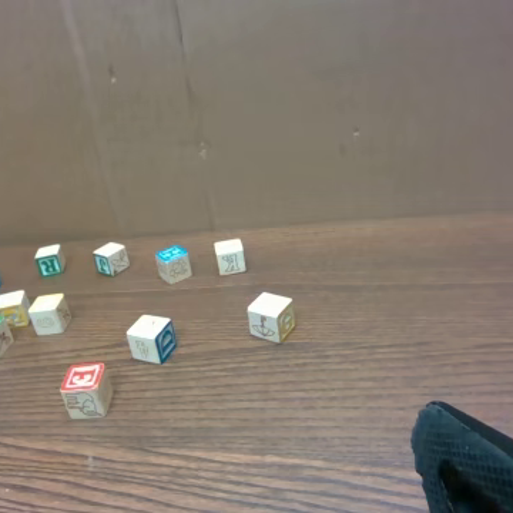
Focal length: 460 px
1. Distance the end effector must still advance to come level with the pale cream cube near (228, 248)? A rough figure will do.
40 cm
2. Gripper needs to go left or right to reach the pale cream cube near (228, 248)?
Right
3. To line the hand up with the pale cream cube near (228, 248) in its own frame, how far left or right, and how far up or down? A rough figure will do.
Right 4 cm and down 14 cm
